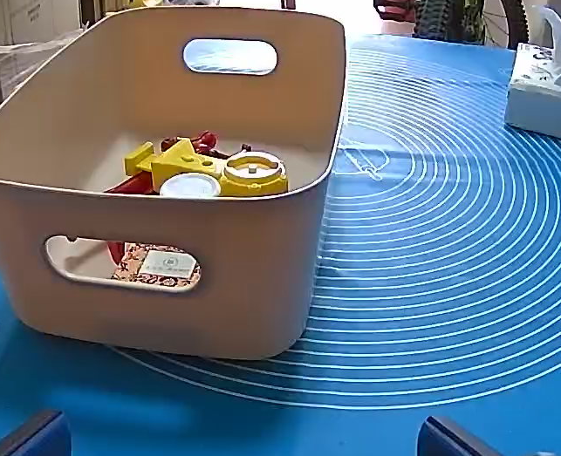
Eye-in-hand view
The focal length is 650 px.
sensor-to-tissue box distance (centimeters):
56.9
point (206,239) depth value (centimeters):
28.6
